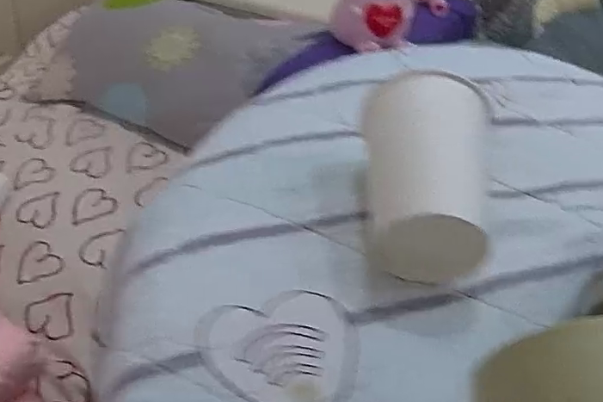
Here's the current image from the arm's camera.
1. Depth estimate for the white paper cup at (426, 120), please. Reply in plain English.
The camera depth at the white paper cup at (426, 120) is 23.5 centimetres.
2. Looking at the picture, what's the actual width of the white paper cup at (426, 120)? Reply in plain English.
The width of the white paper cup at (426, 120) is 5.4 centimetres.
